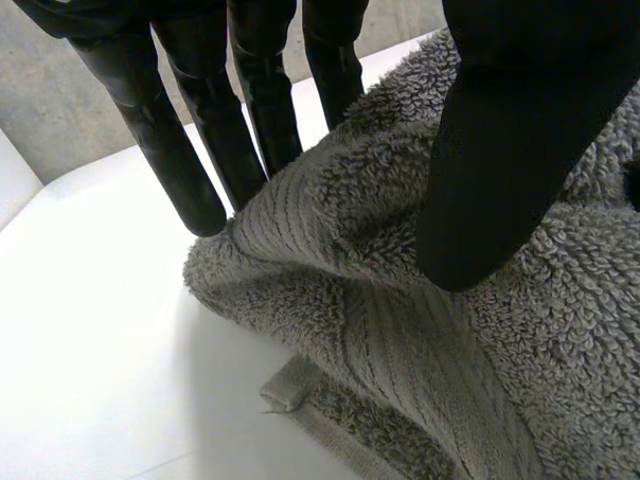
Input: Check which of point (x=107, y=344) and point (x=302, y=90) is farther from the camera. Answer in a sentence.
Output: Point (x=302, y=90) is the more distant one.
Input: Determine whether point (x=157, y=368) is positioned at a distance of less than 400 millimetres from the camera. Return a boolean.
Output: True
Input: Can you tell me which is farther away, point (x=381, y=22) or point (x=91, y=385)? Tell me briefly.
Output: Farther: point (x=381, y=22)
